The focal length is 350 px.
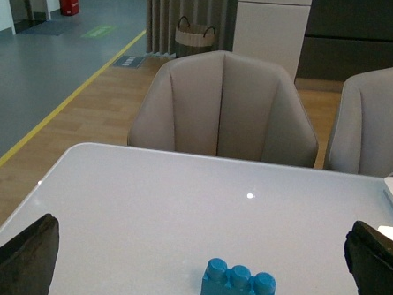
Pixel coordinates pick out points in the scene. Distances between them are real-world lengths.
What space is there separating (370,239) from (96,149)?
0.807 meters

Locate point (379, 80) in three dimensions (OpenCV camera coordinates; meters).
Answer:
(0.404, -0.148, 0.814)

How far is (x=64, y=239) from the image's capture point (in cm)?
56.8

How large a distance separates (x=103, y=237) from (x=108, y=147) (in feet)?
1.042

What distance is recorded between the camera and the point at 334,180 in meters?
0.793

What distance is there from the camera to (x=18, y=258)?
75 mm

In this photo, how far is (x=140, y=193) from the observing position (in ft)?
2.300

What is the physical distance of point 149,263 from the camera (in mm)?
536

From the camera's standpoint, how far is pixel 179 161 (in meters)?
0.830

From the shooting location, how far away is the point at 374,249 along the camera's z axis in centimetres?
9.0

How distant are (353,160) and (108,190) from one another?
22.02 inches

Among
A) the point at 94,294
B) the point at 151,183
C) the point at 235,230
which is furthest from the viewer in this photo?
the point at 151,183

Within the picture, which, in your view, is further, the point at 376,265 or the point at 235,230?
the point at 235,230

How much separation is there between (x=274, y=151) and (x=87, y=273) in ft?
1.754

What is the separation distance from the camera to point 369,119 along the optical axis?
0.826 m

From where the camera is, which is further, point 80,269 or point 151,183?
point 151,183

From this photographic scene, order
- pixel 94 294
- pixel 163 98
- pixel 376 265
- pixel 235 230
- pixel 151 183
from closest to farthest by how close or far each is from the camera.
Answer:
pixel 376 265 < pixel 94 294 < pixel 235 230 < pixel 151 183 < pixel 163 98

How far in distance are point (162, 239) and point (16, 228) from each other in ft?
0.828

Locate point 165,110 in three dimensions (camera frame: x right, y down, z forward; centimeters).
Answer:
(-7.6, -9.0, 85.1)

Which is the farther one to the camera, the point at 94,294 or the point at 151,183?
the point at 151,183

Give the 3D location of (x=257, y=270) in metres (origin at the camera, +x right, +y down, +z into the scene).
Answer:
(0.092, 0.187, 0.538)

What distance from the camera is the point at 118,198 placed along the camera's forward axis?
0.677 metres

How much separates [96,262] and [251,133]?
48.9 centimetres
